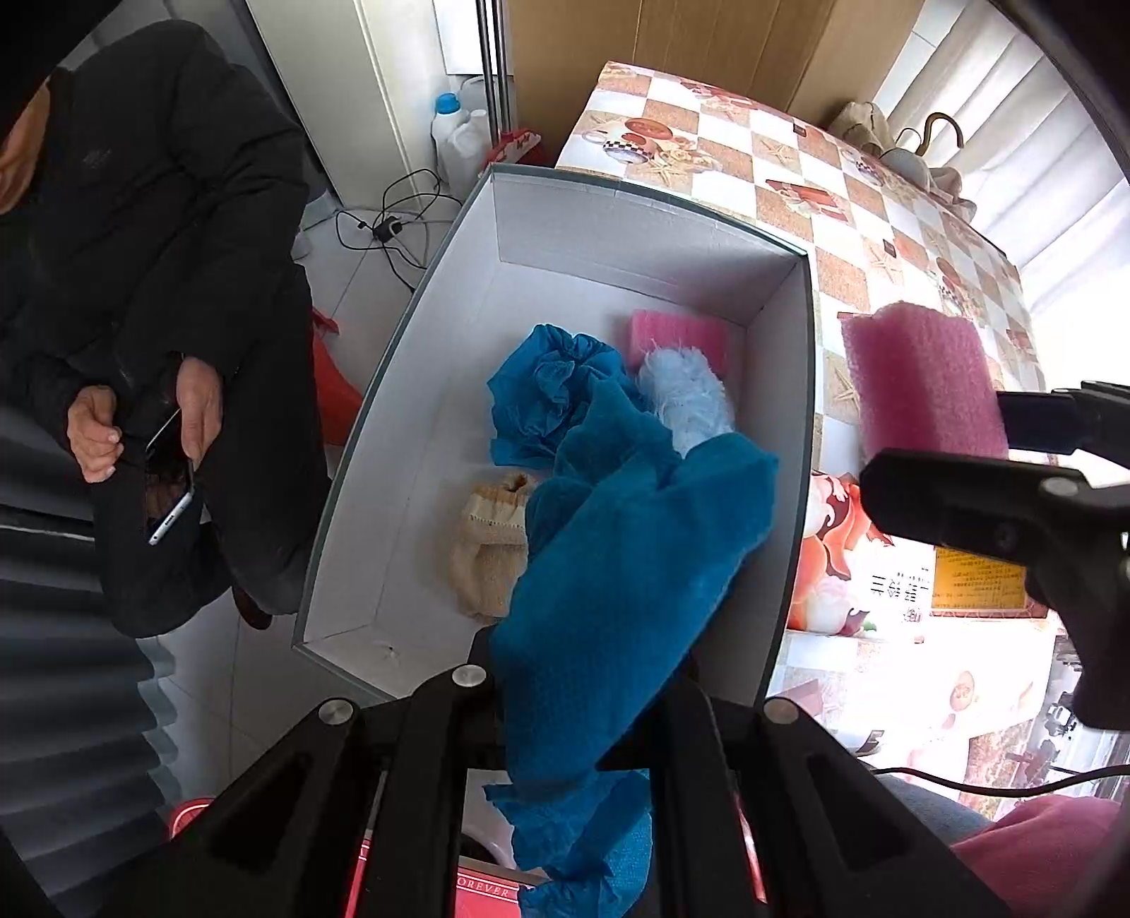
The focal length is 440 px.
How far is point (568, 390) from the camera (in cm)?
23.8
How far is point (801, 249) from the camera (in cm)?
20.6
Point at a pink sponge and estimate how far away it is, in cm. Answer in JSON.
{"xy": [653, 330], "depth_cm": 27.4}
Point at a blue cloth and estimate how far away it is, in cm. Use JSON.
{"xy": [539, 390], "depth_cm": 24.3}
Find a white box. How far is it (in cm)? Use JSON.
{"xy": [571, 250], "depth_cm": 27.6}
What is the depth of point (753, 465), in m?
0.055
